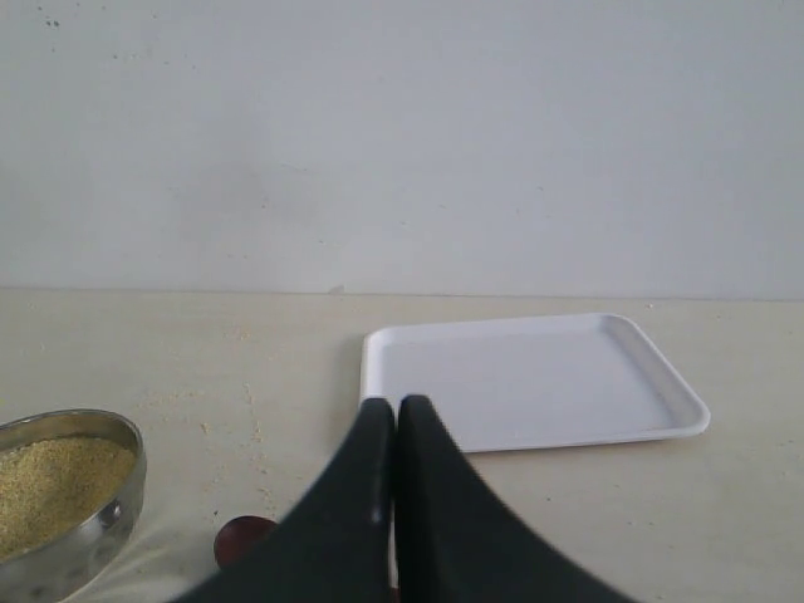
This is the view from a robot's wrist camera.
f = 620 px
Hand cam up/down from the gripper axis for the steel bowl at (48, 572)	Down.
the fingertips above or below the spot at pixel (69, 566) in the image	Above.
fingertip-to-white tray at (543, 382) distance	0.436 m.
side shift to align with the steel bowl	Left: 0.177 m.
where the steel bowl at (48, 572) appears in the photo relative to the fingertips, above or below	Below.
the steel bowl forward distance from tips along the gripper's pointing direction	0.146 m.
